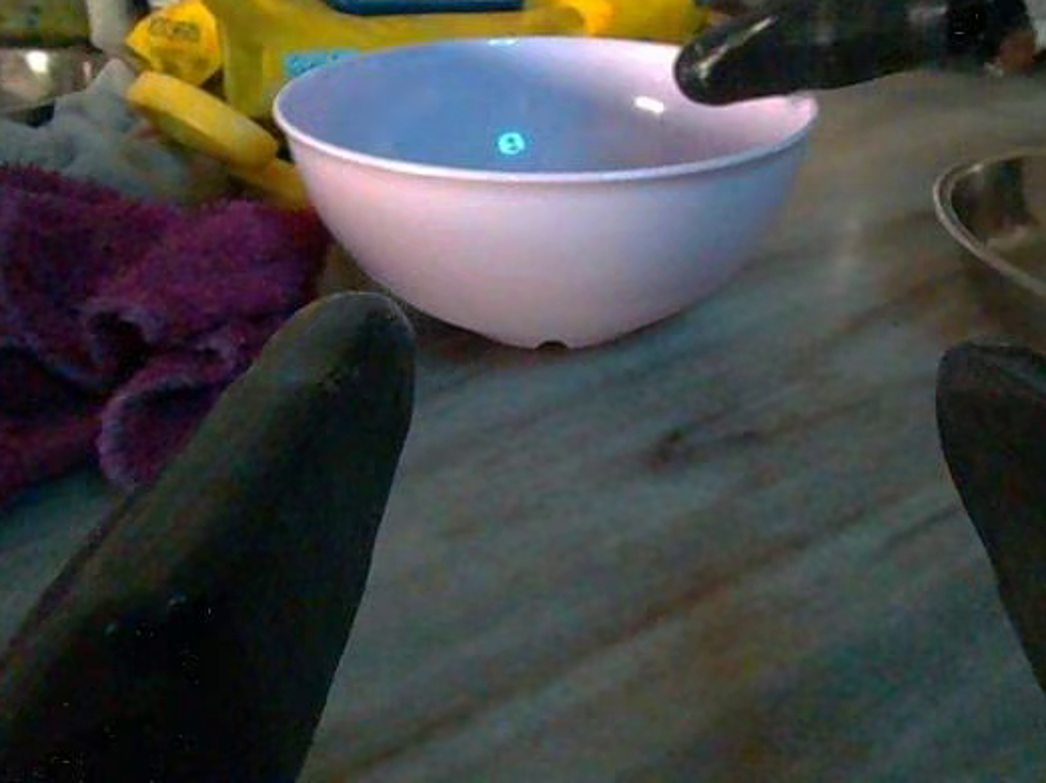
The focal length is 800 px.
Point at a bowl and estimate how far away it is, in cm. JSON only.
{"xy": [548, 183], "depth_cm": 15.6}
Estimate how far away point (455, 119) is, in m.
0.266
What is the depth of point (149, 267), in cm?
17.9
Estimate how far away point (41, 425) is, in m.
0.167
